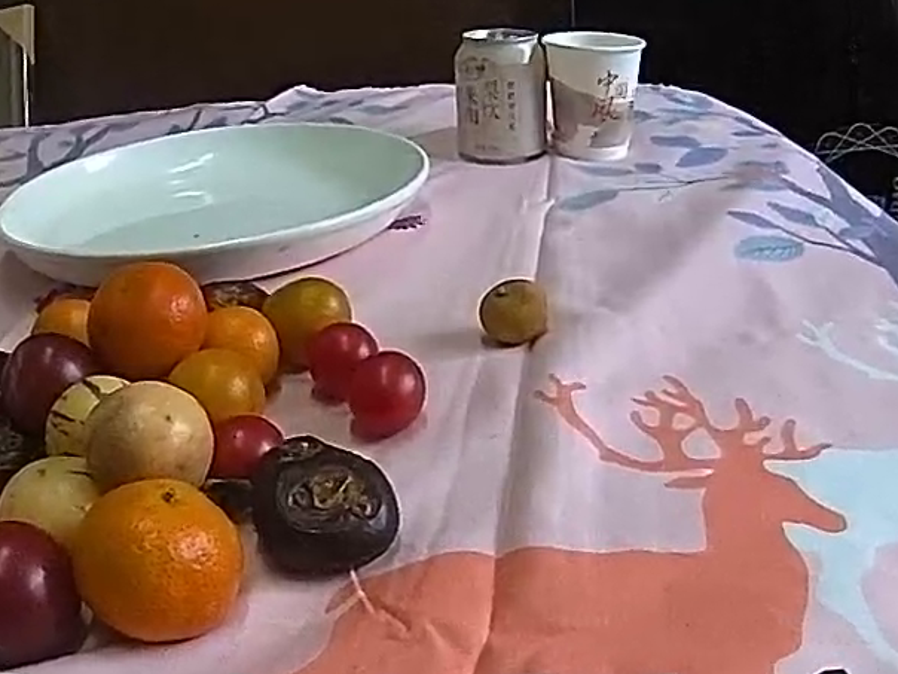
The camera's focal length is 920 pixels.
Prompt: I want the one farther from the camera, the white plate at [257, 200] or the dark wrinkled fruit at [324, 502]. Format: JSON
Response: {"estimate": "white plate"}

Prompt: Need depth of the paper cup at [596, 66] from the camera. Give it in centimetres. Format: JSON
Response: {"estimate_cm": 57.4}

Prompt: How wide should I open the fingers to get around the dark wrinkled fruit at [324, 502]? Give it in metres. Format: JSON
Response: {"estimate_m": 0.042}

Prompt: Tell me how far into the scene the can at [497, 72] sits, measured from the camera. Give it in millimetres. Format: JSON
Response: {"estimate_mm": 590}

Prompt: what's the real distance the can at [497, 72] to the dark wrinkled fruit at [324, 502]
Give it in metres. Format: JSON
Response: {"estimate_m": 0.424}

